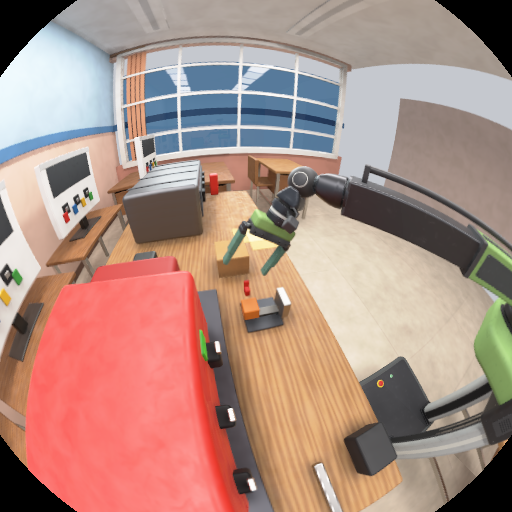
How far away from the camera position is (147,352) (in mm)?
211

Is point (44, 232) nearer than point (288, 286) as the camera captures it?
No

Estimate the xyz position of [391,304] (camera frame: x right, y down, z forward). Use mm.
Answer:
(1337, 479, 1480)

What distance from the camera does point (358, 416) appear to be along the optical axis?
0.29 m

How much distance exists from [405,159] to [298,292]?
6.21 meters

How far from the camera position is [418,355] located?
1.02 m

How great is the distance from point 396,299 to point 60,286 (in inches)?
109.70

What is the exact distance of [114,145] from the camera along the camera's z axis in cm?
240.6

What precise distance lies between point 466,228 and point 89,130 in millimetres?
3596

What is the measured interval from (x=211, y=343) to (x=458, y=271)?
3.90 metres

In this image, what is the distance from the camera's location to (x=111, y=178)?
2481mm

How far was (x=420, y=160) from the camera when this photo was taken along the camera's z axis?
3364mm

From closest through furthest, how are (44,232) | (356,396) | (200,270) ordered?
(356,396) → (200,270) → (44,232)

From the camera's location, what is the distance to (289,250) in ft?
6.89

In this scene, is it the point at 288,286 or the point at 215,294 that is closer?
the point at 215,294

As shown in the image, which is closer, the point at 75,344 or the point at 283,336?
the point at 75,344

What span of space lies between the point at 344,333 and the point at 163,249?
4.514 feet

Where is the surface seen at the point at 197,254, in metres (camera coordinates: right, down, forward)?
(-0.248, -0.006, 0.771)

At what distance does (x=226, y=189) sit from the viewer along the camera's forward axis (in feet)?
6.03

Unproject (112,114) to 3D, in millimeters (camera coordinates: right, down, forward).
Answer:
(-2662, -2625, 2042)

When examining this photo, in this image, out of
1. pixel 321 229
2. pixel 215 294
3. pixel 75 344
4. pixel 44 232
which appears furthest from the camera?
pixel 321 229

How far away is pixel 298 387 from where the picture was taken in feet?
1.24

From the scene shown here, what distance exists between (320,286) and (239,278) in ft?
4.01
